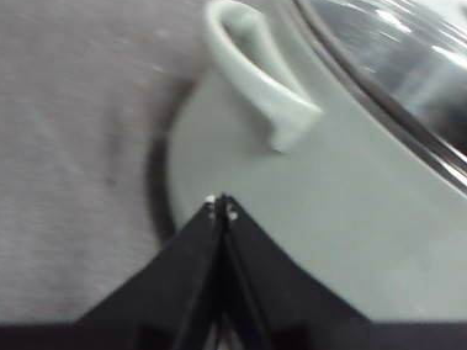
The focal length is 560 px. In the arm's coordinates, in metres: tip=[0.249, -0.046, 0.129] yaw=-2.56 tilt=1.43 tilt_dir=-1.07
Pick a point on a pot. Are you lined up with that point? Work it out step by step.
Pot: at (407, 132)
Where the gripper would land, going straight down: below the picture
Offset right in the picture ≈ 0.062 m
Offset up in the picture ≈ 0.058 m
Picture right, in the arm's axes = (cos(yaw), sin(yaw)) = (cos(-2.56), sin(-2.56)) = (-0.836, -0.549)
Picture up, in the arm's axes = (-sin(yaw), cos(yaw)) = (0.549, -0.836)
Move = offset right × picture right + offset up × picture up = 0.062 × (-0.836, -0.549) + 0.058 × (0.549, -0.836) = (-0.020, -0.083) m
Goal = tip + move = (0.249, -0.046) + (-0.020, -0.083) = (0.229, -0.129) m
Length of the move = √((-0.020)² + (-0.083)²) = 0.085 m
Lined up (within 0.02 m)? 0.085 ≥ 0.02, so no
